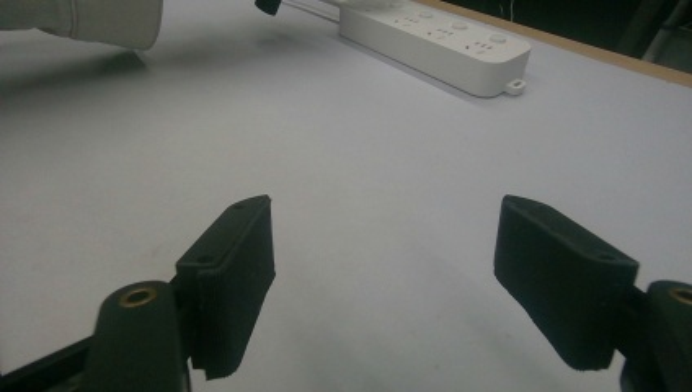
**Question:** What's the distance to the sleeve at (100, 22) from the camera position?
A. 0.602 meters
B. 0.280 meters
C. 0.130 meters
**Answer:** B. 0.280 meters

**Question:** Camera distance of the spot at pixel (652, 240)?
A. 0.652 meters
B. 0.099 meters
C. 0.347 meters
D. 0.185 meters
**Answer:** D. 0.185 meters

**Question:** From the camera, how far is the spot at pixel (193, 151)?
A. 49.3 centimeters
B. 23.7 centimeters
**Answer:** B. 23.7 centimeters

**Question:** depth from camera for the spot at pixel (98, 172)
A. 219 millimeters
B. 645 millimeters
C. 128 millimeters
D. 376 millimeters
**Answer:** A. 219 millimeters

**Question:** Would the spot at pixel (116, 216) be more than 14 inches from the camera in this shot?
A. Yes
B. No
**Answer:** B. No

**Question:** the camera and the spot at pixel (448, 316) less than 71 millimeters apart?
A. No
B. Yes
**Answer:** A. No

